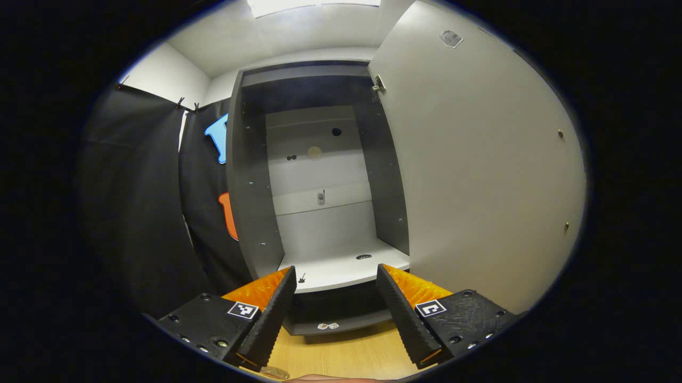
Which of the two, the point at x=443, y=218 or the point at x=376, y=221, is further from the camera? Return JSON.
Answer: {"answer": "point at x=376, y=221"}
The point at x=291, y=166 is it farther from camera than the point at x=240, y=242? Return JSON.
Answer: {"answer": true}
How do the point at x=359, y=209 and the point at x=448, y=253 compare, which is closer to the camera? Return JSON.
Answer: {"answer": "point at x=448, y=253"}
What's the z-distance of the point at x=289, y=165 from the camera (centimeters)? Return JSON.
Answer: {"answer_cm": 56.4}
